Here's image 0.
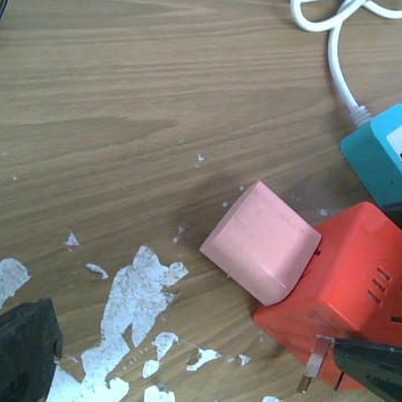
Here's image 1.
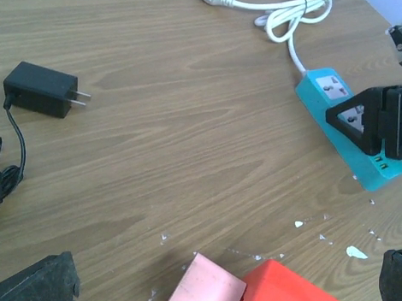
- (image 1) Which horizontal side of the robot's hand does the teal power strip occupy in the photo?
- Right.
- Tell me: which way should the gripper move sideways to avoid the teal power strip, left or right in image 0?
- Left.
